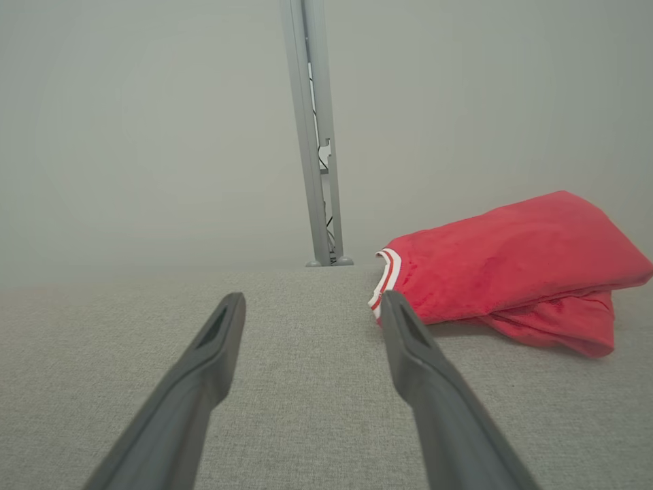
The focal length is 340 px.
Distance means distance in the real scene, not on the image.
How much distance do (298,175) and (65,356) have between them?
505 mm

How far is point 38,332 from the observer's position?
14.95 inches

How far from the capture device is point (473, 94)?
2.021 ft

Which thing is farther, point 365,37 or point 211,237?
point 211,237

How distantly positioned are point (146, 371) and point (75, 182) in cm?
66.2

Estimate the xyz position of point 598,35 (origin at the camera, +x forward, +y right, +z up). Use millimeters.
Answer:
(556, 451, 347)

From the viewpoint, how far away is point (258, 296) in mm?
382

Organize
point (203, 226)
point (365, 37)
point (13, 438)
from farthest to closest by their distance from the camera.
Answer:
1. point (203, 226)
2. point (365, 37)
3. point (13, 438)

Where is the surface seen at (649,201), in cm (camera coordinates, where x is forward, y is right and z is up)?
(67.3, 63.8, 8.5)

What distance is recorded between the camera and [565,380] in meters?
0.237

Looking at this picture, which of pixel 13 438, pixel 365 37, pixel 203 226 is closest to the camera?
pixel 13 438

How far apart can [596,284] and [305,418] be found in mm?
239

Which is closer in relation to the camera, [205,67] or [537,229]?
[537,229]

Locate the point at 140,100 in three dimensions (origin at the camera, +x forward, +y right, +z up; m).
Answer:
(0.649, -0.376, 0.293)

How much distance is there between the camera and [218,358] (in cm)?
8.3

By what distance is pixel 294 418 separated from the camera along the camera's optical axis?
0.229 m

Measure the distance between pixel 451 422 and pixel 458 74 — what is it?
0.670 m

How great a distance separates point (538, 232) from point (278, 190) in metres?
0.519

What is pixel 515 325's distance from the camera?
276mm

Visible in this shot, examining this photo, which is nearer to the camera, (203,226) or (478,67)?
(478,67)

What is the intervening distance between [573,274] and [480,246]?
0.070 meters

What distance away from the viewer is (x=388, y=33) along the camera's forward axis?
583 millimetres

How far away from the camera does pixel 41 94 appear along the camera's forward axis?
64.8 centimetres
